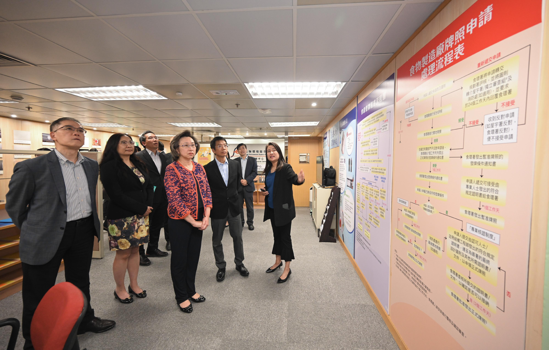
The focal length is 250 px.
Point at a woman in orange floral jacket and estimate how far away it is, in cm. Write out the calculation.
Pixel: (185, 216)
Edge pixels: (185, 130), (187, 311)
Size in the image = √((187 − 185)² + (311 − 130)²) = 181 px
Real size ≈ 151.2 cm
Depth = focal length × real size / size in the image = 250 × 151.2 / 181 = 208.8 cm
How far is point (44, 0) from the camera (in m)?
1.514
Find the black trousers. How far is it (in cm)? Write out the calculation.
Pixel: (184, 256)
Edge pixels: (180, 303), (185, 221)
Size in the image = √((185 − 180)² + (303 − 221)²) = 82 px
Real size ≈ 70.0 cm
Depth = focal length × real size / size in the image = 250 × 70.0 / 82 = 213.4 cm
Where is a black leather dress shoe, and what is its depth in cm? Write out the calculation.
Pixel: (96, 326)
Edge pixels: (78, 329), (116, 322)
Size in the image = √((116 − 78)² + (329 − 322)²) = 39 px
Real size ≈ 29.7 cm
Depth = focal length × real size / size in the image = 250 × 29.7 / 39 = 190.4 cm
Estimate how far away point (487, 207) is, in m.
1.193
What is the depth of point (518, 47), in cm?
108.5
